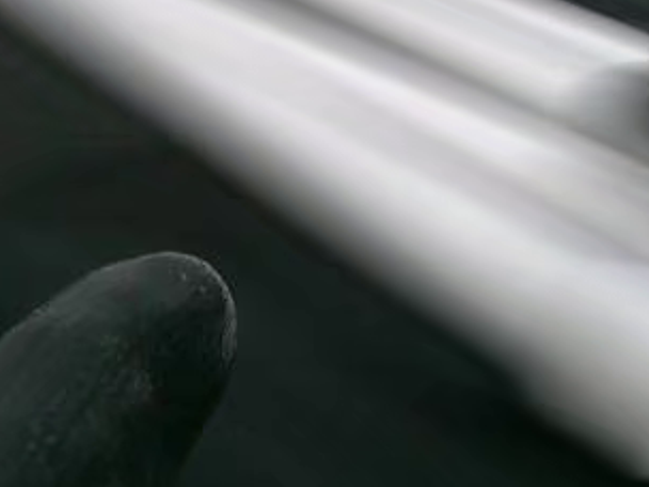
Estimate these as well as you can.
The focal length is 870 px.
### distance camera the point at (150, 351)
Roughly 7.9 cm.

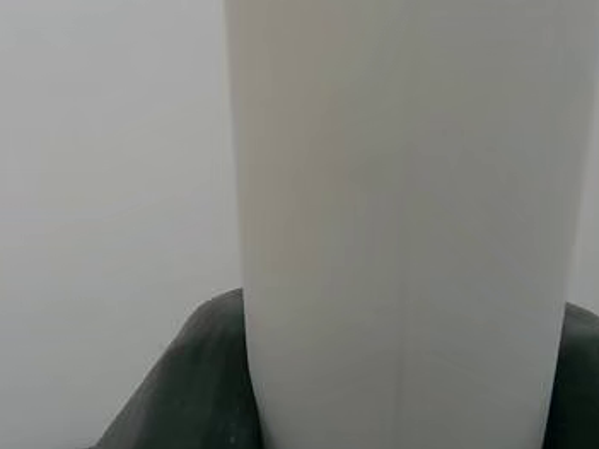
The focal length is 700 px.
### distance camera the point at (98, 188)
Roughly 54.6 cm.

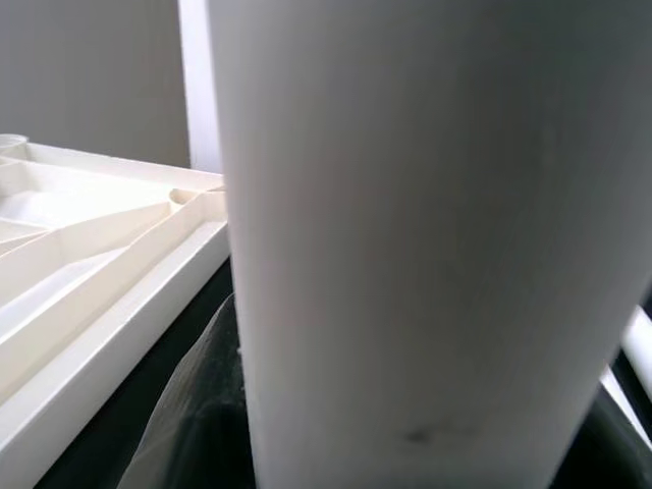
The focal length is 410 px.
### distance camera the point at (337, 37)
Roughly 4.1 cm.

